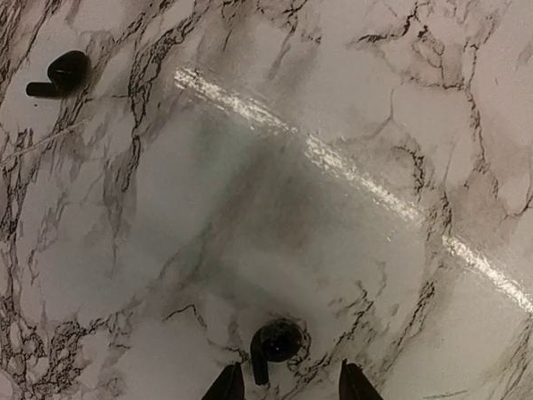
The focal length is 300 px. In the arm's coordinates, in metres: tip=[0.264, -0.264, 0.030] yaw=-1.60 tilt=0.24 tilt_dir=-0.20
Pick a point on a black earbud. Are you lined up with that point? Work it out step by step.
Black earbud: at (66, 72)
Going straight down, the gripper lands at: (290, 357)
Gap right in the picture: about -0.081 m
Gap up in the picture: about 0.111 m
Picture right, in the arm's axes = (cos(yaw), sin(yaw)) = (cos(-1.60), sin(-1.60)) = (-0.029, -1.000)
Picture up, in the arm's axes = (-sin(yaw), cos(yaw)) = (1.000, -0.029)
Move = gap right * picture right + gap up * picture up = -0.081 * (-0.029, -1.000) + 0.111 * (1.000, -0.029) = (0.113, 0.078) m
Goal = tip + move = (0.264, -0.264) + (0.113, 0.078) = (0.377, -0.186) m
Length of the move = sqrt(0.113^2 + 0.078^2) = 0.137 m
Lined up (within 0.02 m)? 0.137 >= 0.02, so no
